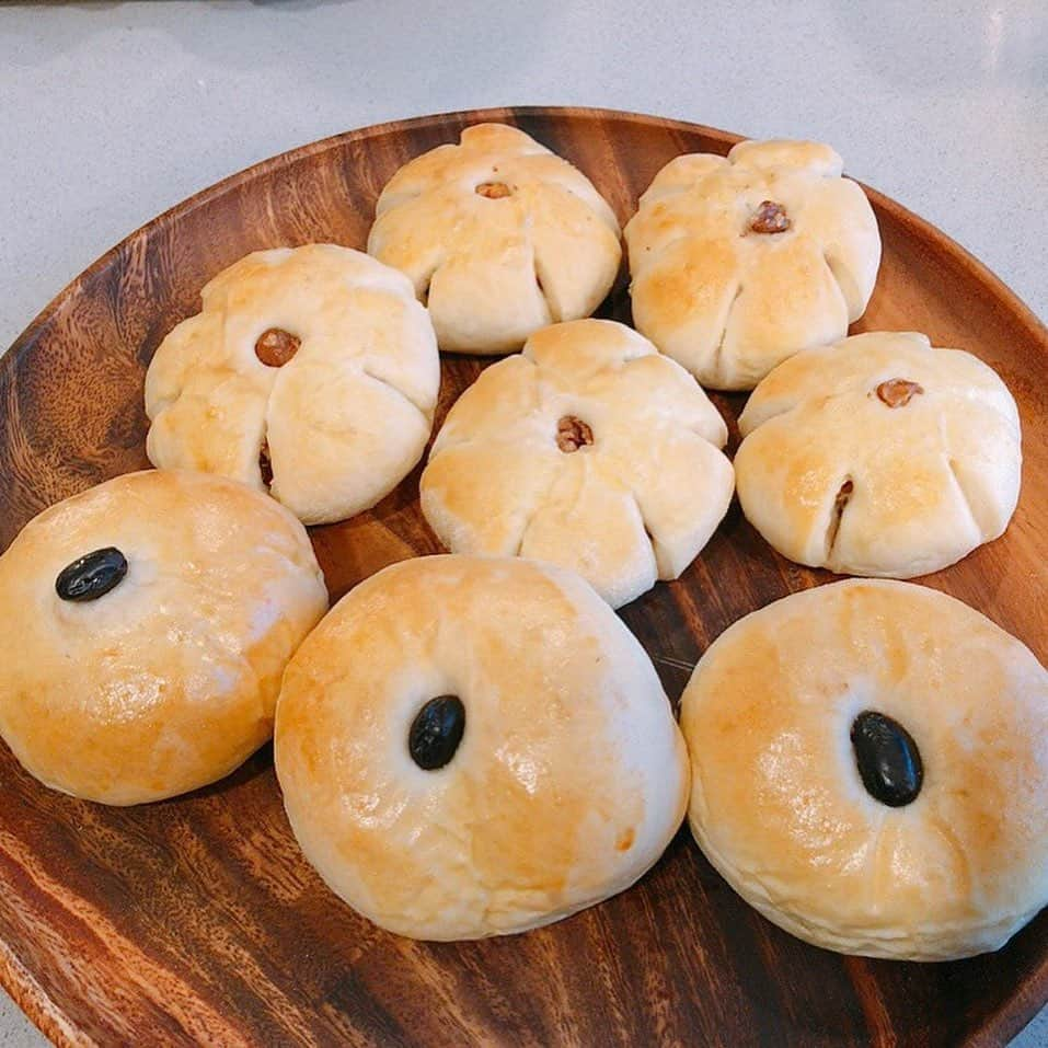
Edge to edge, the baked pastry near (478, 750) spans 74 mm.
